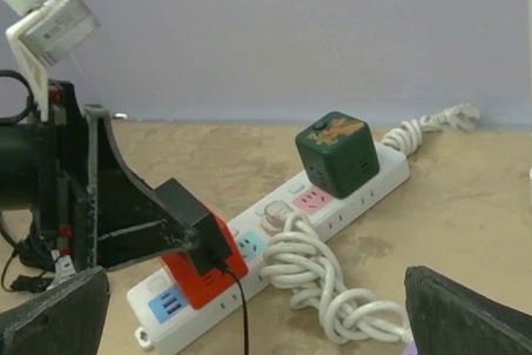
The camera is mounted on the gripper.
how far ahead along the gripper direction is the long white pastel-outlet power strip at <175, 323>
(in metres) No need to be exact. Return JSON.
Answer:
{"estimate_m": 0.12}
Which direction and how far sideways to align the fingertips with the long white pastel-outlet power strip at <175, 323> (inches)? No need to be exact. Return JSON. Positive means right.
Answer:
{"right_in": -3}
